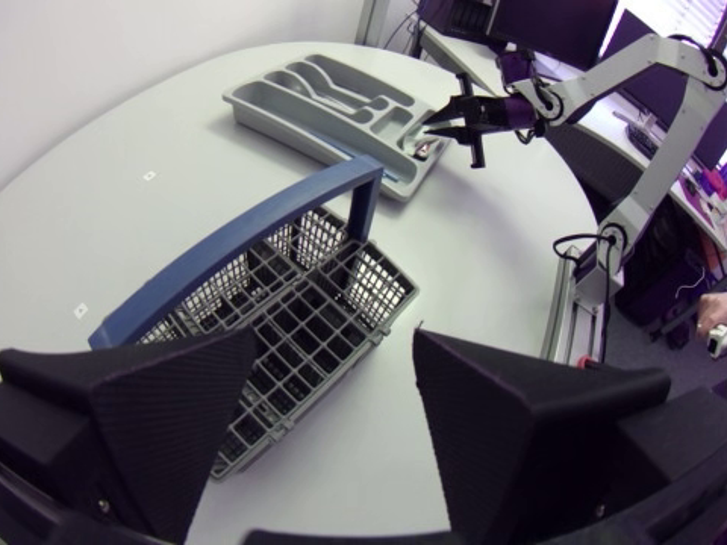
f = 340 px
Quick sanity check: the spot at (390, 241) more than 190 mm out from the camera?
Yep.
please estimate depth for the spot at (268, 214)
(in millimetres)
166 mm.
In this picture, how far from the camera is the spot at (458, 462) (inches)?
2.8 in.
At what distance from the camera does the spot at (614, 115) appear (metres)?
1.213 m.
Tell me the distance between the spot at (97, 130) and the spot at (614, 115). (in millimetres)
1953 mm.
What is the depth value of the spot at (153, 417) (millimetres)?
53 mm.
